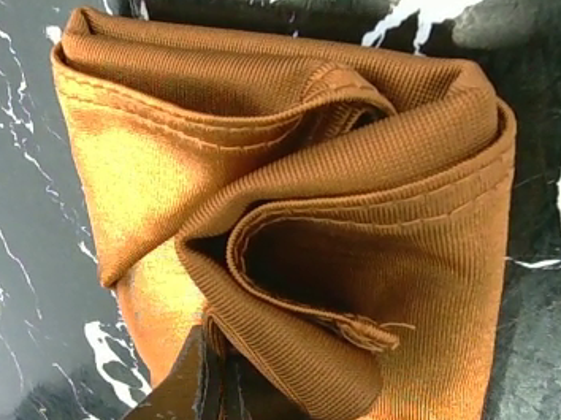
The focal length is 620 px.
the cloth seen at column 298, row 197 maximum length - 7.7 centimeters
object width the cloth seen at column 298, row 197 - 5.2 centimeters
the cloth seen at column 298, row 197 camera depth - 9.1 centimeters
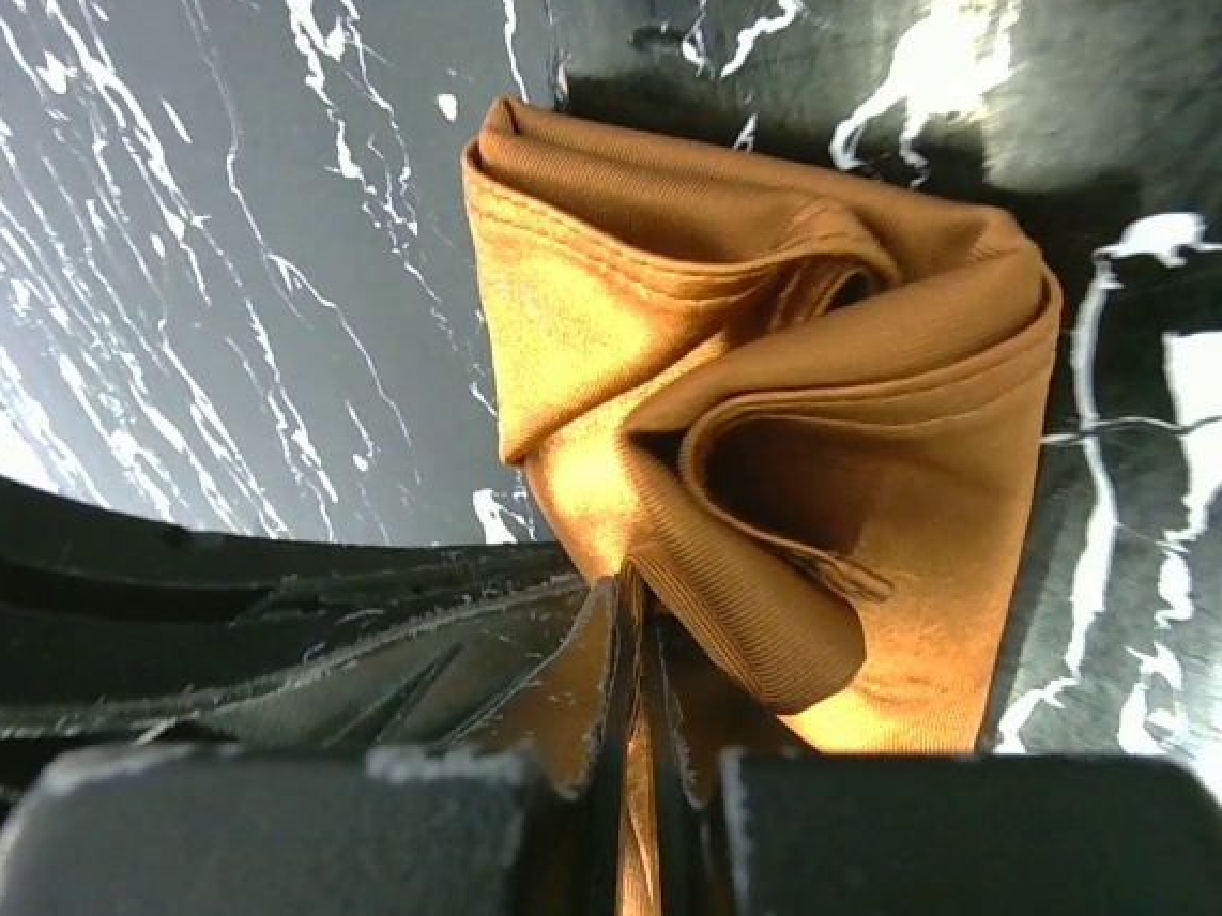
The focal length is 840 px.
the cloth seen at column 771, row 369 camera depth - 9.3 centimeters
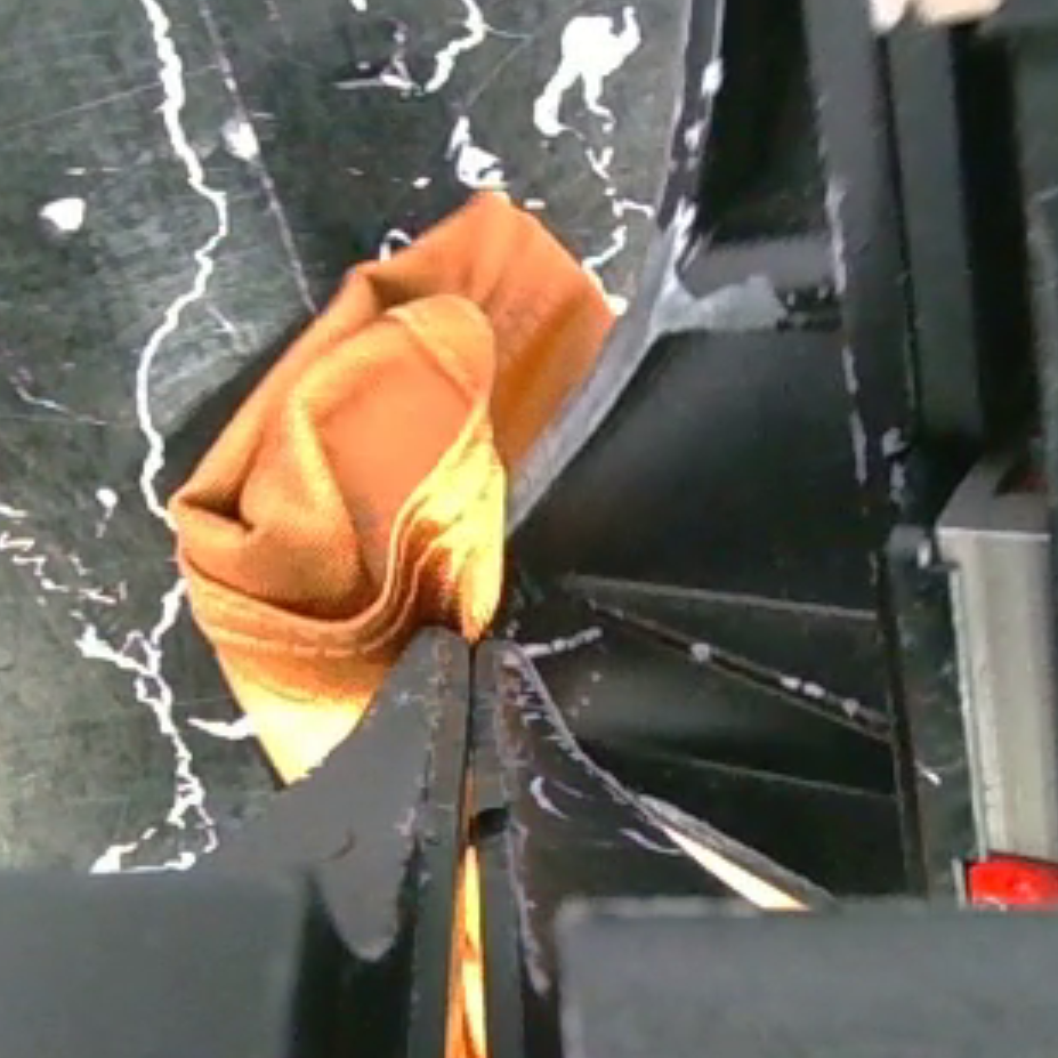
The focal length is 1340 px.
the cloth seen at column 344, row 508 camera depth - 16.6 centimeters
